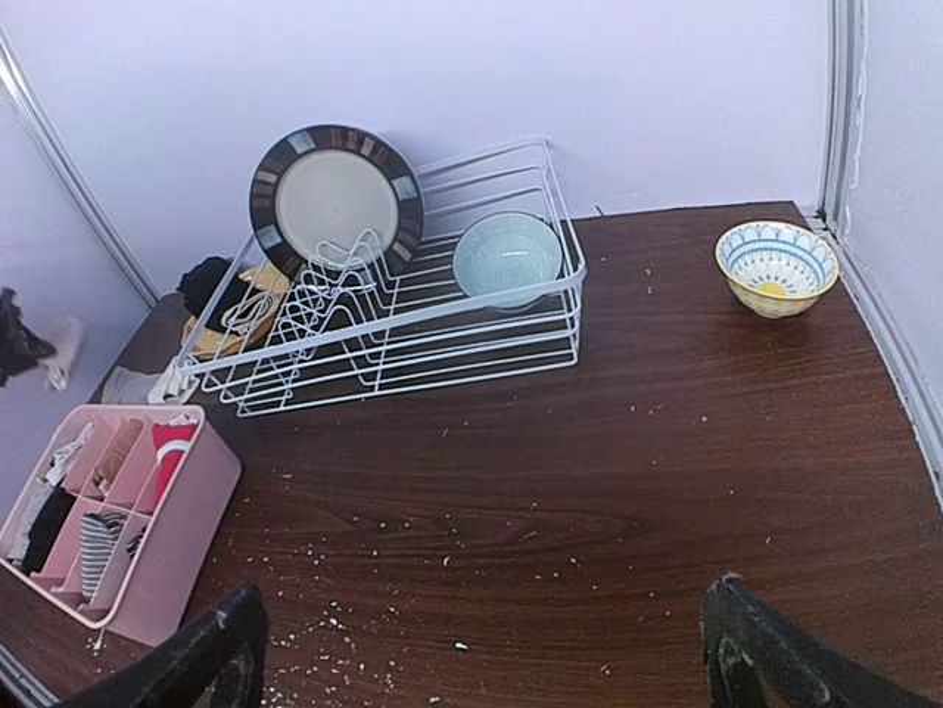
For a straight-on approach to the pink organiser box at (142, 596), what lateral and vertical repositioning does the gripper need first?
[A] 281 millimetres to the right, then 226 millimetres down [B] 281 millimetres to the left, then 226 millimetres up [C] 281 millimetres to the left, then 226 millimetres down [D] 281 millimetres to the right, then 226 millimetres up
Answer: C
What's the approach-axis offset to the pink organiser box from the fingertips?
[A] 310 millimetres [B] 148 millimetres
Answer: B
